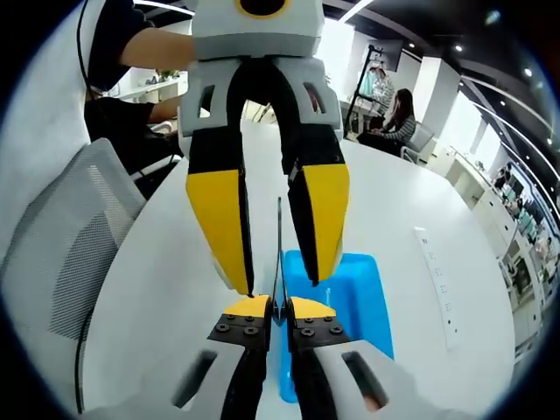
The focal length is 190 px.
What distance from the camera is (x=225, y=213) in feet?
0.214

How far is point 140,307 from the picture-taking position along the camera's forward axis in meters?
0.163

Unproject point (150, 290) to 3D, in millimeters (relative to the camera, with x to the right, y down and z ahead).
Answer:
(-172, 101, 184)

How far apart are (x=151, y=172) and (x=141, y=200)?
42.6 cm

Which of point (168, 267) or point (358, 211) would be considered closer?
point (168, 267)

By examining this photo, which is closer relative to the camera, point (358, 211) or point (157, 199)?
point (157, 199)

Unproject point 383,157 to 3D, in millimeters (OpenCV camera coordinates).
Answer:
(400, -218, 620)

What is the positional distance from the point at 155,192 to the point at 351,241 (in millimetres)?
382

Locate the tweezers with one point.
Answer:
(280, 250)

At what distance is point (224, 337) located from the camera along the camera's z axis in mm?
62

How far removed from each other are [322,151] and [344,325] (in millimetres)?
218

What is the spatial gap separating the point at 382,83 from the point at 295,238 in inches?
77.80

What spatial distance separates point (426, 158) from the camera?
2840mm

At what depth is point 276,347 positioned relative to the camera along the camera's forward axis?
0.559ft

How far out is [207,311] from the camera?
0.187m

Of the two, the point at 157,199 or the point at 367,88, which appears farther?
the point at 367,88

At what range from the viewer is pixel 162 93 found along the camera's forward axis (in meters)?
2.202

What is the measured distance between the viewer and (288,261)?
0.203 m
